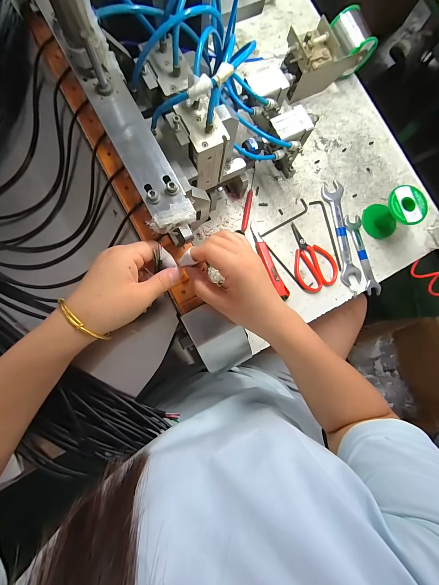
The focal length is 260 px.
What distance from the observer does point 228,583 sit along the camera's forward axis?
0.148 meters

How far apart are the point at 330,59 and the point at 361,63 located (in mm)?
98

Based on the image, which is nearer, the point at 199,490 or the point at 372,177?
the point at 199,490

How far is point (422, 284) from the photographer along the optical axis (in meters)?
1.125

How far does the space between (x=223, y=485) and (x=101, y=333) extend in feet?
0.515

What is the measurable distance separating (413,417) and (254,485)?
116.2 cm

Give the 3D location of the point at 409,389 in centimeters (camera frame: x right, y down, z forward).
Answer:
(76.2, 38.8, 103.4)

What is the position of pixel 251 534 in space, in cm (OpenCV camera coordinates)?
(2.1, 15.8, 16.8)

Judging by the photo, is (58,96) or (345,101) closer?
(58,96)

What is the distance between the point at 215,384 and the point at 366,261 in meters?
0.359

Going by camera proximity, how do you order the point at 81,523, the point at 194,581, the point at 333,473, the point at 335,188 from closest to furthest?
the point at 194,581 < the point at 81,523 < the point at 333,473 < the point at 335,188

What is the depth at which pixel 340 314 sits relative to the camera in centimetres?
57.3

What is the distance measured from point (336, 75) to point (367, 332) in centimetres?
87.4

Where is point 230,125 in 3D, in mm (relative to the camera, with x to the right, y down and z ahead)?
(12, -193, 295)

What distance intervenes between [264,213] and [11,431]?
461mm

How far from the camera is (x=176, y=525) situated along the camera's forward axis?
6.83 inches

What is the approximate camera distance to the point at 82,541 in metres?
0.163

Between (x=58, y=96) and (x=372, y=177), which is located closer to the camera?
(x=58, y=96)

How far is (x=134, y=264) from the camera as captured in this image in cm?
24.1

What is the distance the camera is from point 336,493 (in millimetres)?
190

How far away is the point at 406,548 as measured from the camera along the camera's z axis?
0.155 m

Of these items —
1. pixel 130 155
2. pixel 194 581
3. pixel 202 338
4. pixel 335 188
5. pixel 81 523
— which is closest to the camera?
pixel 194 581

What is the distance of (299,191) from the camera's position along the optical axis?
491 mm
